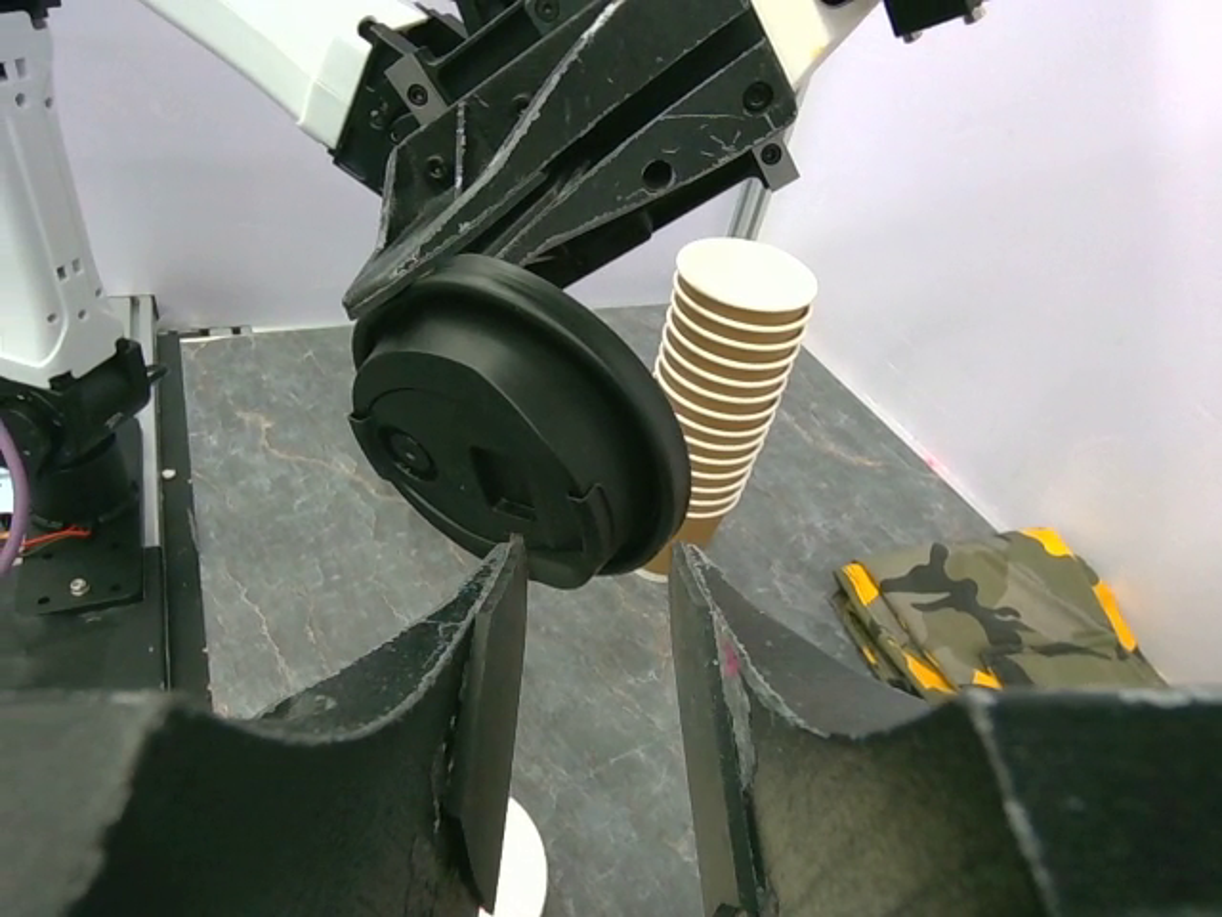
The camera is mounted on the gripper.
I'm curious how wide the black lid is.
80 millimeters

